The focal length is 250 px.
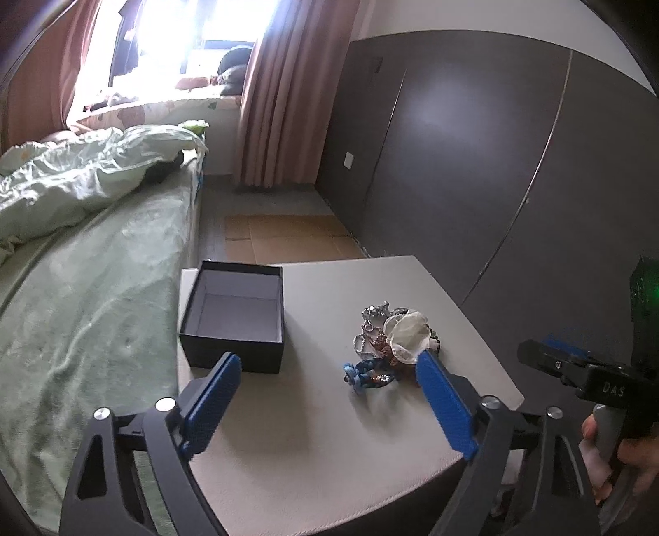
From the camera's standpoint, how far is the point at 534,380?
516 mm

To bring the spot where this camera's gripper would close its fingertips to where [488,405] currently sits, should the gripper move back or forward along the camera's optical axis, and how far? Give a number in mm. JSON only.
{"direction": "back", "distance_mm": 64}

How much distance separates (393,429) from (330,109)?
175.8 cm

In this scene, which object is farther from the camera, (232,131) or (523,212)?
(232,131)

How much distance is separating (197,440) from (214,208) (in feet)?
5.006

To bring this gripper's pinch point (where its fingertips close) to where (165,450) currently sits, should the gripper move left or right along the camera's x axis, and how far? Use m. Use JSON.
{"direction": "left", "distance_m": 0.043}

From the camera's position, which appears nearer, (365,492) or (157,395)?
(365,492)

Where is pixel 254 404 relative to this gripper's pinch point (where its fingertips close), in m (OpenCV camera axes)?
(-0.077, 0.090, 0.099)

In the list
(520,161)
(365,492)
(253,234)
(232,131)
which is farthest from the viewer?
(232,131)

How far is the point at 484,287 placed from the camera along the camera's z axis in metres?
0.697

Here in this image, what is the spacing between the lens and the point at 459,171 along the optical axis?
72.1 cm

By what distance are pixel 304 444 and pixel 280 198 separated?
5.344ft

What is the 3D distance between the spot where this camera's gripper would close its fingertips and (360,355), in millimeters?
193

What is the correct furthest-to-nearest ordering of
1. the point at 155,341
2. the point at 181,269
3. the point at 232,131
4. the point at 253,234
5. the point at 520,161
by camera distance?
the point at 232,131 > the point at 253,234 > the point at 520,161 > the point at 181,269 > the point at 155,341

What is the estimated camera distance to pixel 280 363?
25.2cm

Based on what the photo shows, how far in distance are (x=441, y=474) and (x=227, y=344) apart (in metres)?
0.268

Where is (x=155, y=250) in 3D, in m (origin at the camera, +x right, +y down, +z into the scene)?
(-0.307, -0.055, 0.367)

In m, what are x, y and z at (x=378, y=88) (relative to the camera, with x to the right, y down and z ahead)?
(0.253, -1.007, 1.010)

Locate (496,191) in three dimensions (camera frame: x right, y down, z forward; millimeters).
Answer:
(504, -274, 609)

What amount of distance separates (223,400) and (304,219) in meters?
1.446

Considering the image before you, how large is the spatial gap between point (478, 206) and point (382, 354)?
2.134 feet

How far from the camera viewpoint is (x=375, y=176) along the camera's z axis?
3.828ft

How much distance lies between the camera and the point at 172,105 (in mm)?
1058

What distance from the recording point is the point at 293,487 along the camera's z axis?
0.566ft

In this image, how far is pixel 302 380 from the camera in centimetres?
26.5

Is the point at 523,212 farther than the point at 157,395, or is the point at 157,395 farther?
the point at 523,212

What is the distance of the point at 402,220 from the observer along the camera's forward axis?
1.036 metres
